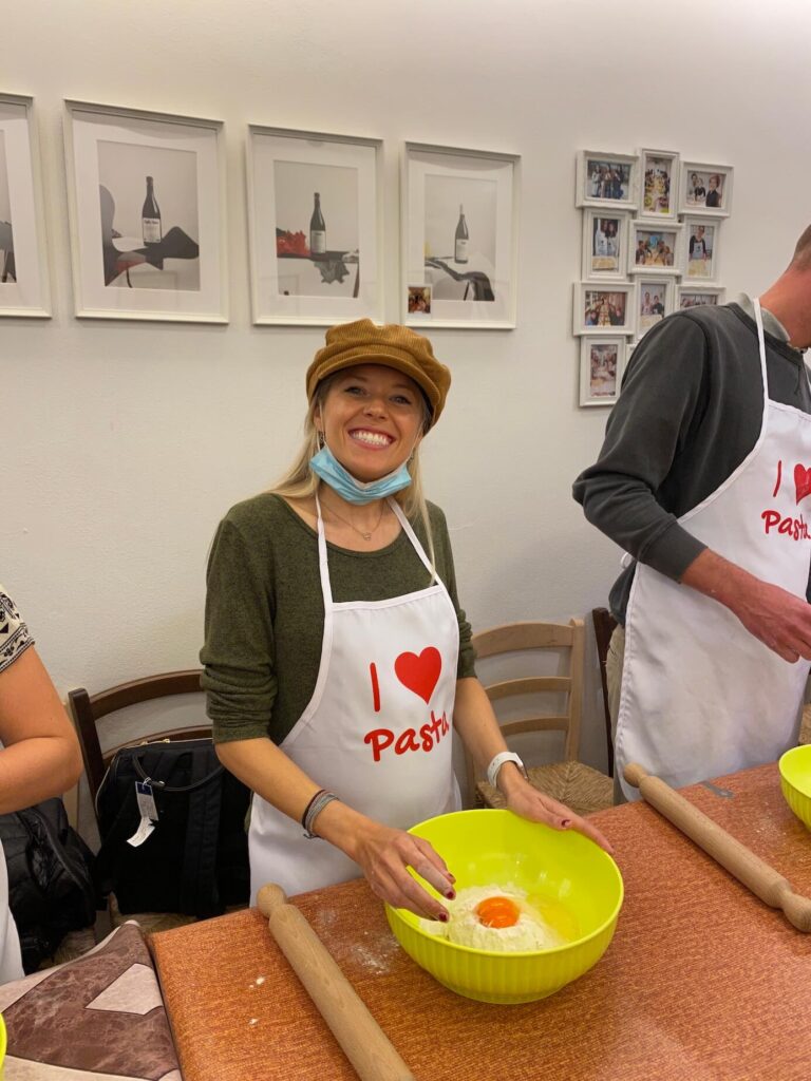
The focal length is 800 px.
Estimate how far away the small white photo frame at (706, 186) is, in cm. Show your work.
Edge pixels: (705, 163), (705, 215)
Actual span ≈ 16.4 cm
Span in pixels = 215 - 163 = 52 px
Distance = focal length * actual span / span in pixels = 800 * 16.4 / 52 = 252.3 cm
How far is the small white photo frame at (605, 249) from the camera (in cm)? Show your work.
Edge pixels: (606, 211), (602, 279)
Actual span ≈ 20.6 cm
Span in pixels = sqrt((606 - 602)^2 + (279 - 211)^2) = 68 px
Distance = focal length * actual span / span in pixels = 800 * 20.6 / 68 = 242.4 cm
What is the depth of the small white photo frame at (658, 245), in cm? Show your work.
Edge pixels: (655, 223), (655, 274)
Actual span ≈ 15.7 cm
Span in pixels = 274 - 223 = 51 px
Distance = focal length * actual span / span in pixels = 800 * 15.7 / 51 = 246.3 cm
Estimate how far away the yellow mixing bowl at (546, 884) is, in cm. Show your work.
Edge pixels: (386, 907), (622, 906)
Actual span ≈ 28.9 cm
Span in pixels = sqrt((622 - 386)^2 + (907 - 906)^2) = 236 px
Distance = focal length * actual span / span in pixels = 800 * 28.9 / 236 = 98.0 cm
